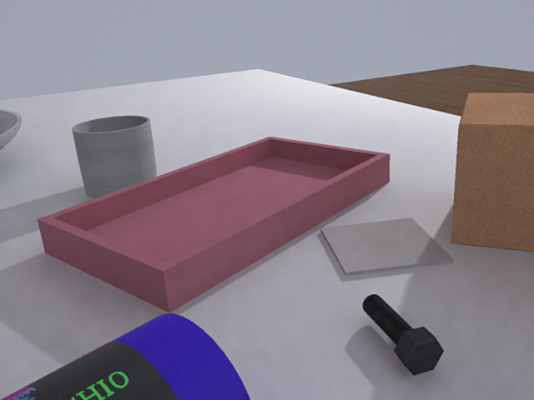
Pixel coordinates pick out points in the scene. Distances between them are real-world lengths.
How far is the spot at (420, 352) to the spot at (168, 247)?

Approximately 13.3 cm.

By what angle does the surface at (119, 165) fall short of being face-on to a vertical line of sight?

Approximately 89 deg.

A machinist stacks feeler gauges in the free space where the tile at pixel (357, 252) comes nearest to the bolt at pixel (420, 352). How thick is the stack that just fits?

Approximately 3.1 cm.

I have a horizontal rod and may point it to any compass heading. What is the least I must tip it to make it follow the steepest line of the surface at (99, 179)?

Approximately 88 deg.

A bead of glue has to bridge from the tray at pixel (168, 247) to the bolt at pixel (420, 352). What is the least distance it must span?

Approximately 6.4 cm.

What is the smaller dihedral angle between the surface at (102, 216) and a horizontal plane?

Approximately 90 deg.

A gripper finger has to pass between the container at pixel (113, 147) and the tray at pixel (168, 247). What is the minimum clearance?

Approximately 2.7 cm.

